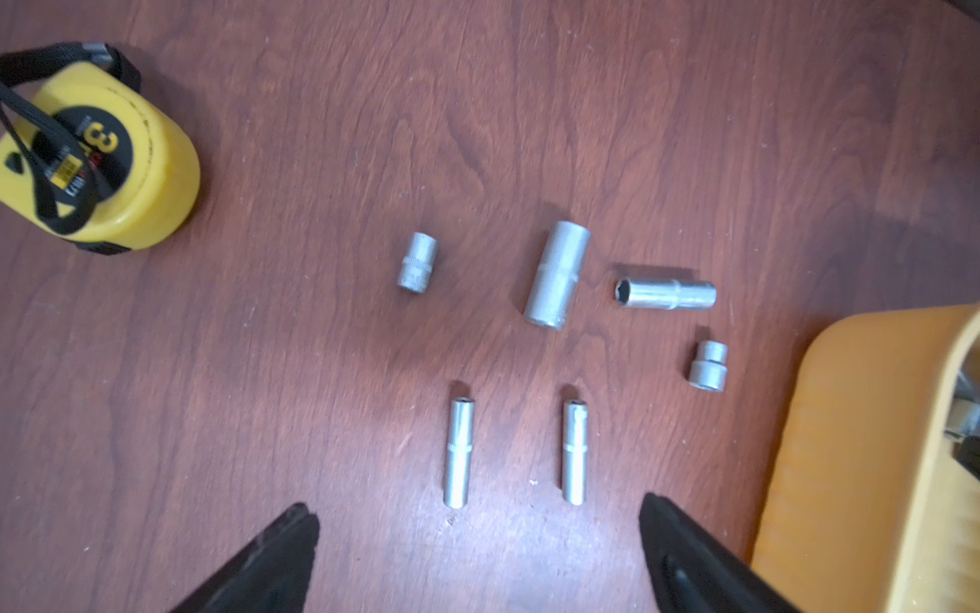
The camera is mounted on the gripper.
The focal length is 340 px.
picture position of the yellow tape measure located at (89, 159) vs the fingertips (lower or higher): higher
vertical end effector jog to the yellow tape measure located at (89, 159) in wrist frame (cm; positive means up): +7.9
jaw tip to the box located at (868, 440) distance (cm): 18.0
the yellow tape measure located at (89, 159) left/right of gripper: left
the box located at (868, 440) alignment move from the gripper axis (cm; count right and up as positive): [+17.1, -2.7]
